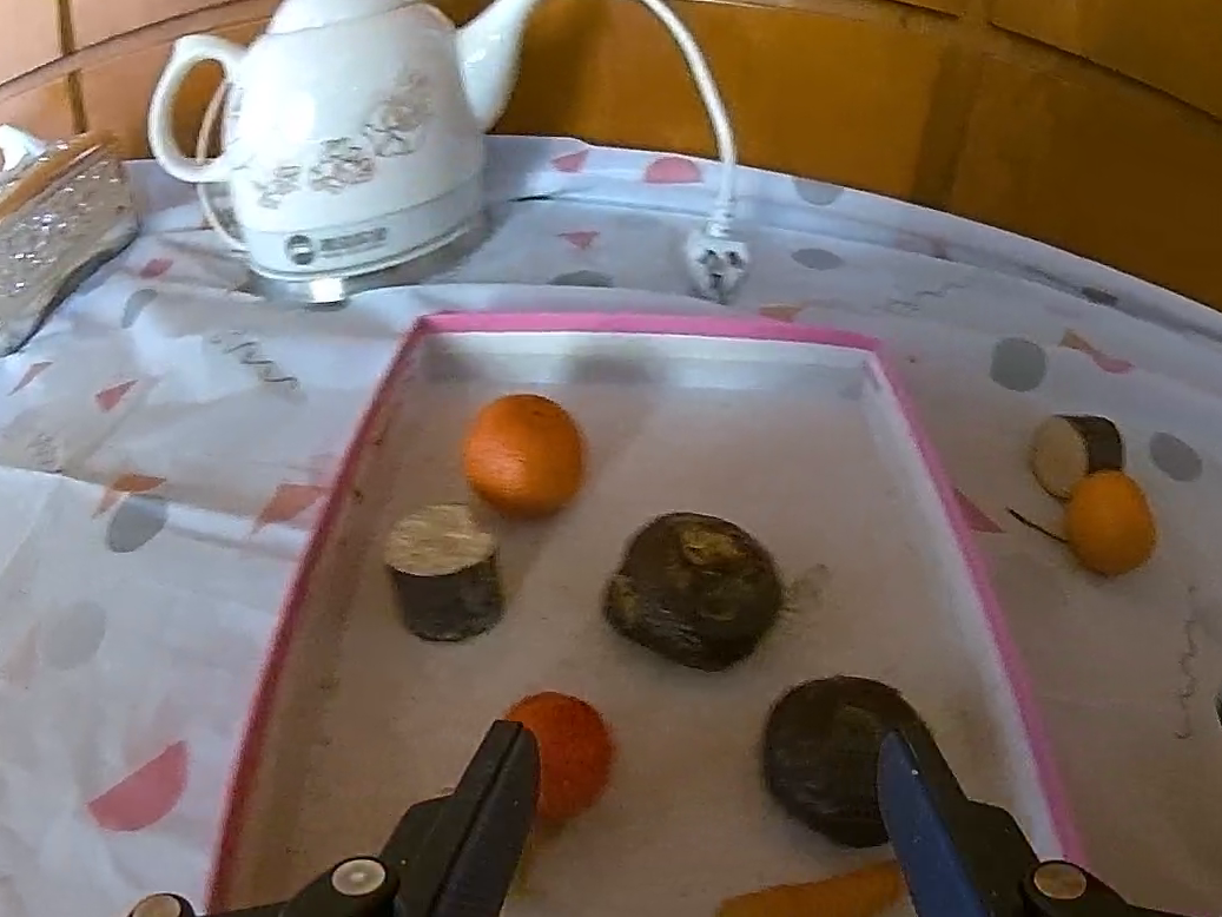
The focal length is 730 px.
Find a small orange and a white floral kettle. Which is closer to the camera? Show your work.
Small orange: pixel (524, 453), depth ≈ 21.1 cm
White floral kettle: pixel (361, 107), depth ≈ 26.9 cm
Depths: 21.1 < 26.9
Closer: small orange
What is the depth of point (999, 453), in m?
0.294
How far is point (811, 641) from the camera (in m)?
0.210
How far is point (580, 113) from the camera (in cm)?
41.8
